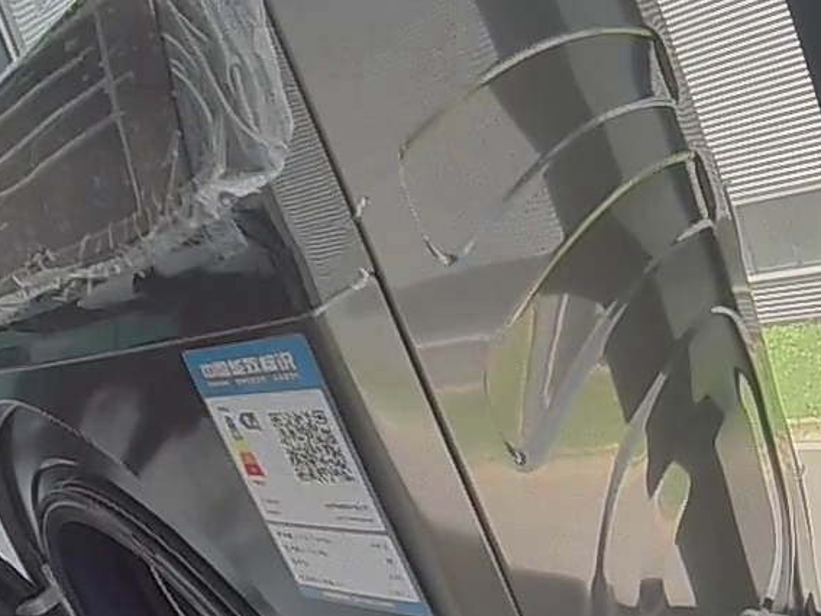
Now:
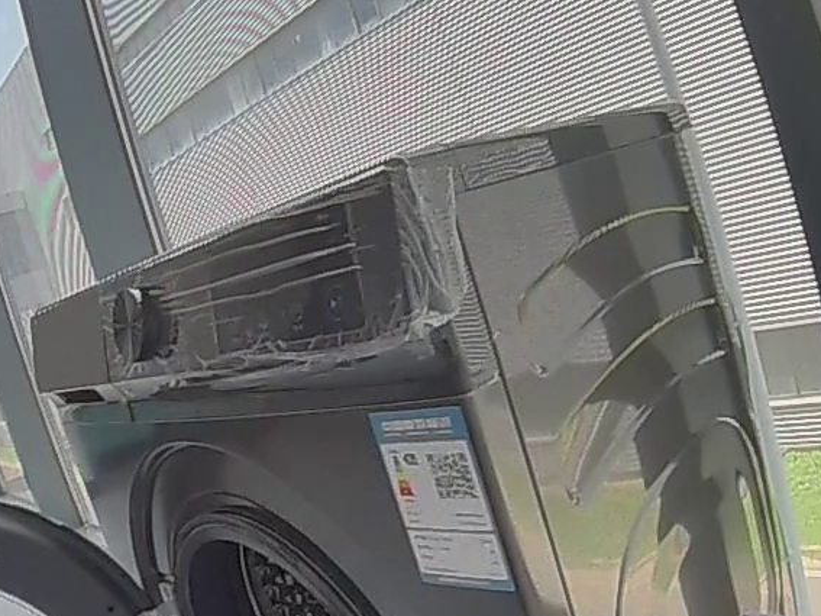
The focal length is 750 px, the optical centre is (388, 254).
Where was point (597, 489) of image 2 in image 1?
[558, 433]
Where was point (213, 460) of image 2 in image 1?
[34, 423]
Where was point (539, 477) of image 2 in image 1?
[452, 423]
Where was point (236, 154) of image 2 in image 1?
hidden
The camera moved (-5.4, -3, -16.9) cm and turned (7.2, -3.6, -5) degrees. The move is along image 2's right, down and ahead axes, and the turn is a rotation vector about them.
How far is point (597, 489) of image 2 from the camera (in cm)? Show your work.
Match in image 1: (558, 433)
Lens distortion: too large to triangulate
Depth ≈ 46.6 cm
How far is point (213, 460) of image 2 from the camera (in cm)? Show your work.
Match in image 1: (34, 423)
Lens distortion: too large to triangulate
Depth ≈ 60.1 cm
